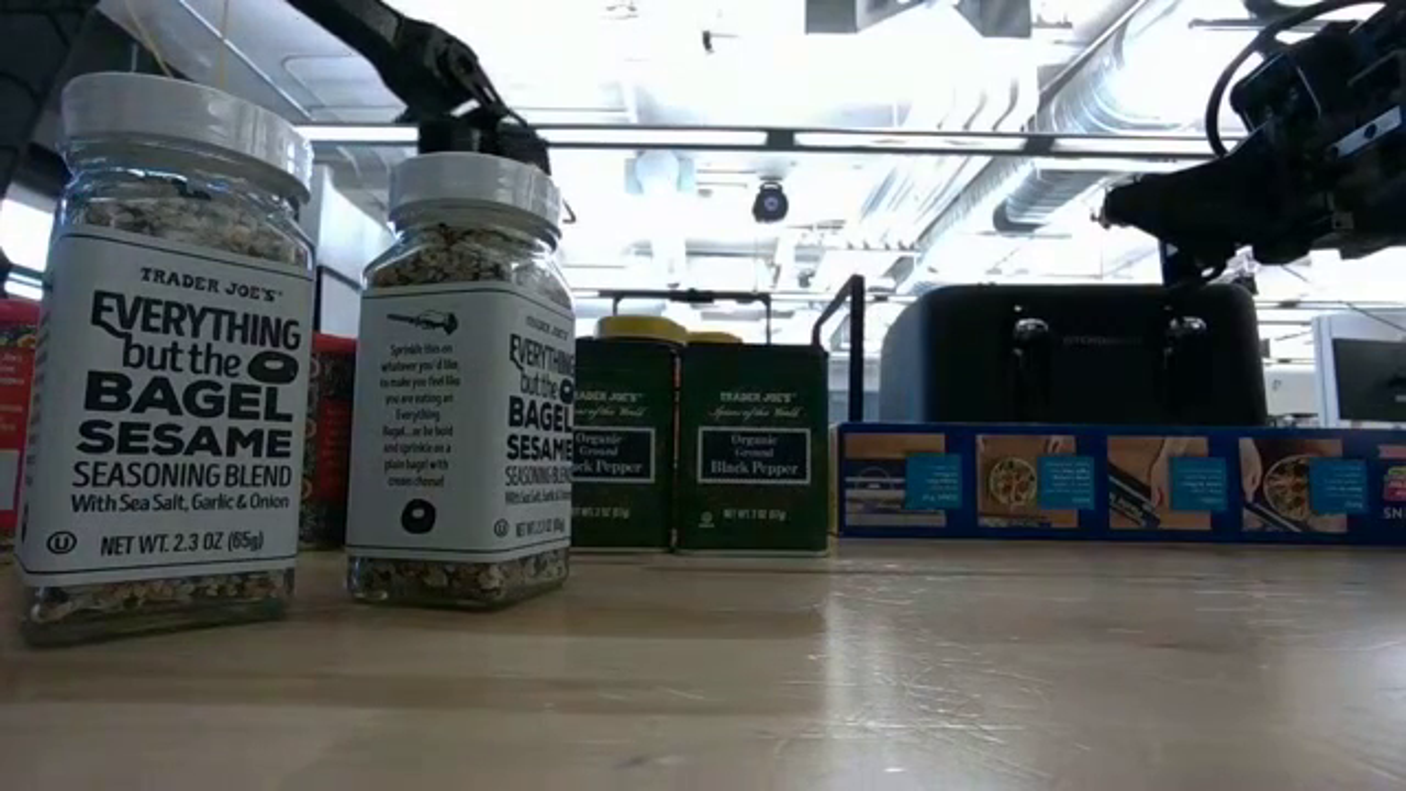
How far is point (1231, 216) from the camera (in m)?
0.37
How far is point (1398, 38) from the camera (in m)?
0.35
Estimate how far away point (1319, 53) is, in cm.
36.4
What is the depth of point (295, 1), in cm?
57.3
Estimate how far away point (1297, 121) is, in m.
0.38
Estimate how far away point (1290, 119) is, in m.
0.39
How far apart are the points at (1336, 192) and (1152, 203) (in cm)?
8.1
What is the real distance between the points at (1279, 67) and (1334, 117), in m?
0.04
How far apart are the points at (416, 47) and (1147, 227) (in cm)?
58.1
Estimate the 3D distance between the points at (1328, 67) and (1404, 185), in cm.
10.9
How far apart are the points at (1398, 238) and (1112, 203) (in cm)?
14.0
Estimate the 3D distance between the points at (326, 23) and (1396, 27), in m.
0.71
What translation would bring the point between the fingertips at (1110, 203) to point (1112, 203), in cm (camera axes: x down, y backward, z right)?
0.1, 0.4, -0.1
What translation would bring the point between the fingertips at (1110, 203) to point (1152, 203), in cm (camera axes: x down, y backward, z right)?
0.3, 1.0, 1.6
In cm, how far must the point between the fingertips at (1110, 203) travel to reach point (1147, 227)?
2.5
